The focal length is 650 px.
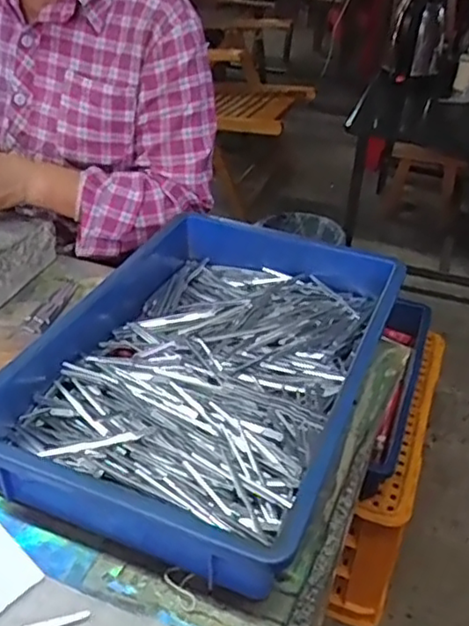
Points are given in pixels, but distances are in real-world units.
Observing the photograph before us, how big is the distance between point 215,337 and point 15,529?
27.1 cm

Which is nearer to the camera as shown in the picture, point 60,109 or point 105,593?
point 105,593

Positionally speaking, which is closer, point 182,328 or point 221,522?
point 221,522

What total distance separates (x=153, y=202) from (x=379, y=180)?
1.465 meters

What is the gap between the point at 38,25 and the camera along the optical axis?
0.795 m

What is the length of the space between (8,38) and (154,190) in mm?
267

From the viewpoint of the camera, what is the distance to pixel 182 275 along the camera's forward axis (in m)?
0.791

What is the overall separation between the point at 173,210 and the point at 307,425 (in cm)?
38.5

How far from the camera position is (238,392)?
0.606 metres

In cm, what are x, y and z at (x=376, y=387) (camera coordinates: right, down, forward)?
(14.6, 7.7, 67.4)

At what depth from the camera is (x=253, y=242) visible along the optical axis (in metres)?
0.781

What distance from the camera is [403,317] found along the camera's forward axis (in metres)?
1.164

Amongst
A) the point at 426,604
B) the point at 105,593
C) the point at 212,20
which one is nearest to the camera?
the point at 105,593

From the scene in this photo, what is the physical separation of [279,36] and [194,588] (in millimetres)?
2625

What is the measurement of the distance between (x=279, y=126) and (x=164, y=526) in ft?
4.957

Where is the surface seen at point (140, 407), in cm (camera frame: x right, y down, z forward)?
(-8.4, 8.4, 57.9)

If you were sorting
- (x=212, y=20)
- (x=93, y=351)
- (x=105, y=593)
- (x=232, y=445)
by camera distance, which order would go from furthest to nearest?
(x=212, y=20) → (x=93, y=351) → (x=232, y=445) → (x=105, y=593)

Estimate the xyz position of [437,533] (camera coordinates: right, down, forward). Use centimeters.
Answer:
(35.2, 38.2, 113.6)

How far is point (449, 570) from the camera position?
3.548 feet

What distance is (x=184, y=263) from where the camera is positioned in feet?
2.696

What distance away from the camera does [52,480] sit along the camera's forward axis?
0.475m

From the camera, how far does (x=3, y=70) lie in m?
0.834
